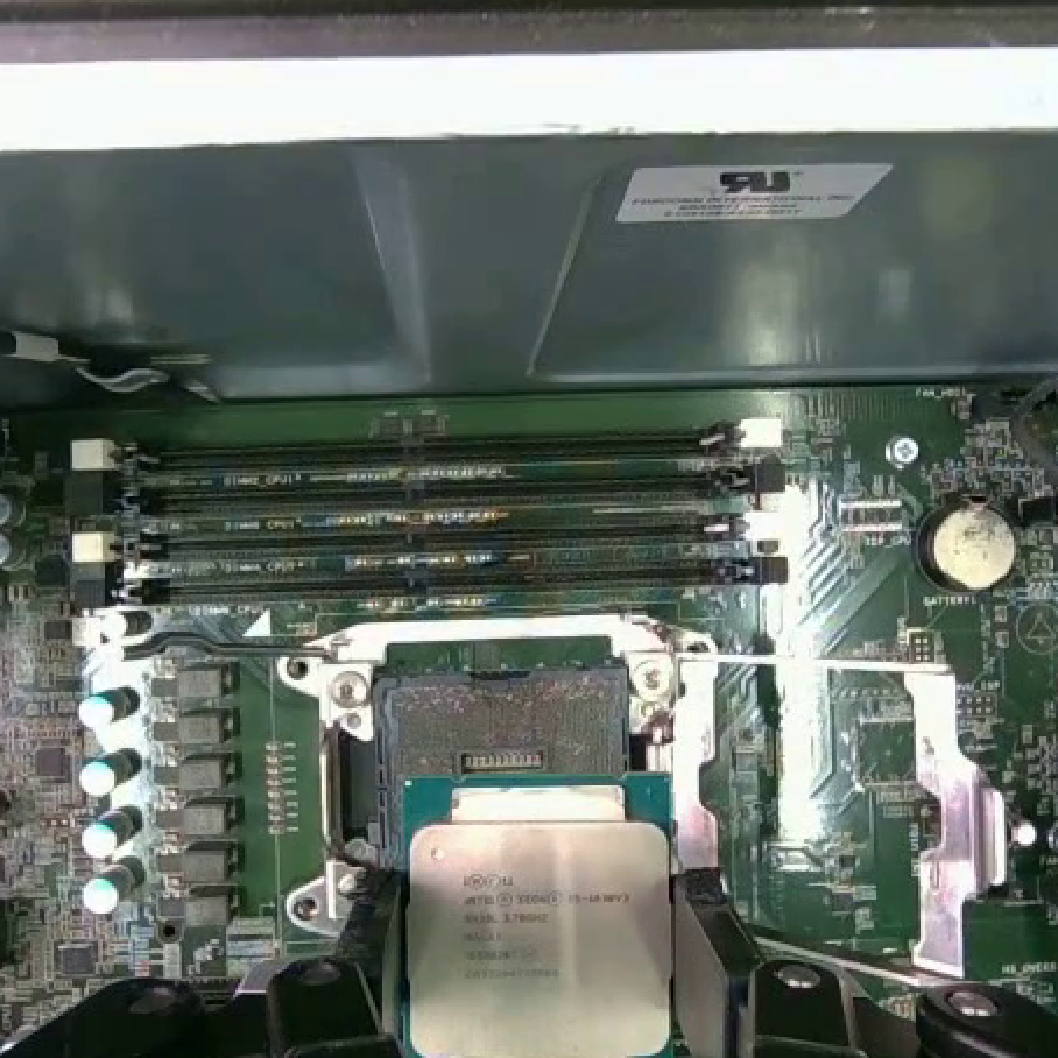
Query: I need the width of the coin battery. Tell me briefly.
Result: Approximately 2.3 centimeters.
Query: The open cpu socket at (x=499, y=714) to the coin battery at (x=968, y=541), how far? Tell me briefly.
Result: 11.7 centimeters or so.
